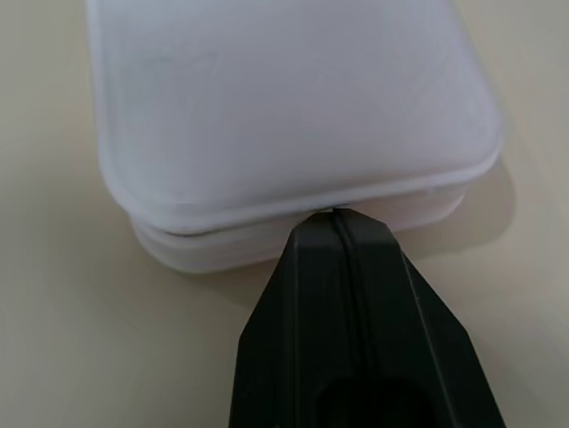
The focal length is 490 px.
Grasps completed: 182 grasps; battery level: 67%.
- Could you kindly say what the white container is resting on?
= The white container is resting on a plain, pale beige surface.
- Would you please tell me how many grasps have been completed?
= 182 grasps have been completed.
- For this image, determine the depth of the spot at [150, 109]. [metres] Digits only.
= 0.09
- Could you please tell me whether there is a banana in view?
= No, there is no banana in view.
- What depth would a depth sensor at the camera report for the box at pixel [277, 74] (metres)? Digits only.
= 0.09
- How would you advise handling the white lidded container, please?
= Grip the sides gently, keeping it level.
- Depth check: which is nearer the camera, the spot at [375, 248] or the spot at [203, 16]?
= spot at [375, 248]
